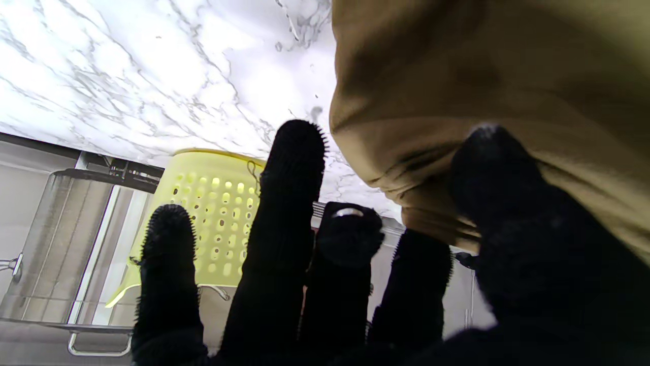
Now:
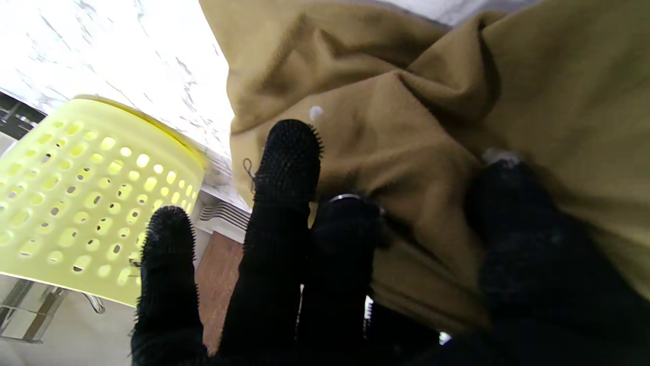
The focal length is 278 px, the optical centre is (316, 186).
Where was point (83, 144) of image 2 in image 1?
[201, 188]
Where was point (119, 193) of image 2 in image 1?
[233, 215]
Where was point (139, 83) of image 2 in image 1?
[230, 136]
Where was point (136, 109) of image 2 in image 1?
[224, 151]
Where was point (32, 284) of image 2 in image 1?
hidden
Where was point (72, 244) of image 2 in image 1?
[218, 257]
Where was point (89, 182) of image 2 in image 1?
[214, 213]
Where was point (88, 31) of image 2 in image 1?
[197, 116]
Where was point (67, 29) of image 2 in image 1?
[181, 117]
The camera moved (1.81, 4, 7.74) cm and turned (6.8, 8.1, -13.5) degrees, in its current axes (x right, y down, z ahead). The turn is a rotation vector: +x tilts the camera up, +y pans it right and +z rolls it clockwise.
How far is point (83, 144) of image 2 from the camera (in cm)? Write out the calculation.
Same point in image 1: (201, 188)
Lens distortion: small
With the camera's turn undone = (201, 188) rotated by (-6.8, -8.1, 13.5) degrees = (151, 188)
Disparity in x = 151 - 83 = 68 px
Pixels from centre = 151 - 316 = -165 px
Depth = (focal length * move right - pixels from centre * move ahead) / disparity = (278 * 1.81 - (-165) * 7.74) / 68 = (503.18 - (-1277.1)) / 68 = 1780.28 / 68 = 26.2 cm
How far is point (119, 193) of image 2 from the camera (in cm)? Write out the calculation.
Same point in image 1: (233, 215)
Lens distortion: small
With the camera's turn undone = (233, 215) rotated by (-6.8, -8.1, 13.5) degrees = (178, 225)
Disparity in x = 178 - 119 = 59 px
Pixels from centre = 178 - 316 = -138 px
Depth = (focal length * move right - pixels from centre * move ahead) / disparity = (278 * 1.81 - (-138) * 7.74) / 59 = (503.18 - (-1068.12)) / 59 = 1571.3 / 59 = 26.6 cm
